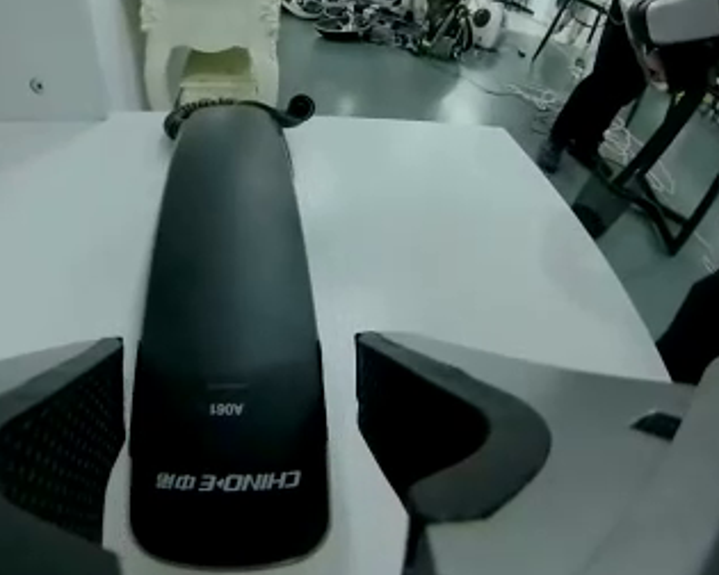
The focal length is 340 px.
Farther one, the white tabletop seen at (487, 231) or the ornate dressing table seen at (202, 12)?
A) the white tabletop
B) the ornate dressing table
B)
Is the point at (482, 156) or is the point at (126, 128) the farther one from the camera?
A) the point at (126, 128)
B) the point at (482, 156)
B)
If I'm looking through this camera, how far away is the point at (443, 304)?
A) 48.1 centimeters
B) 30.9 centimeters
C) 19.9 centimeters
D) 12.8 centimeters
C)
Report the depth value at the point at (37, 185).
A) 32.6 centimeters
B) 15.4 centimeters
C) 10.6 centimeters
D) 22.4 centimeters
B)
What's the camera's distance to the point at (90, 297)?
A) 21.8 centimeters
B) 14.0 centimeters
C) 33.9 centimeters
B)
